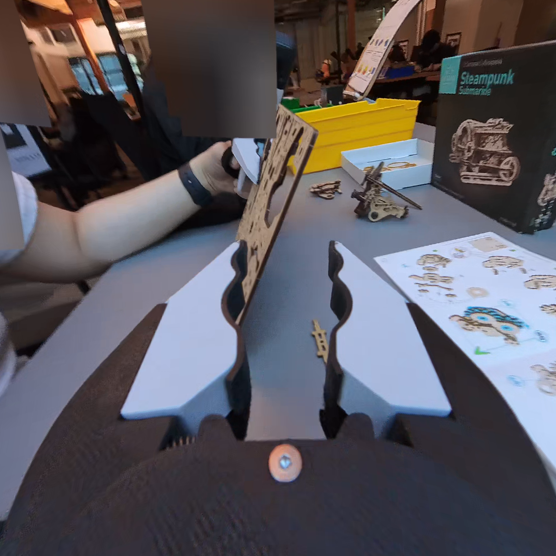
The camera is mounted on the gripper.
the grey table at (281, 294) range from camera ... 0.29 m
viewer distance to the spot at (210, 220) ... 0.46 m
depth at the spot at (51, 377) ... 0.26 m
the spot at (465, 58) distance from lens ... 0.31 m
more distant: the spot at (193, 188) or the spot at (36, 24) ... The spot at (36, 24)
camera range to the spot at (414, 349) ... 0.08 m
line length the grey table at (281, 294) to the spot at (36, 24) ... 7.09 m
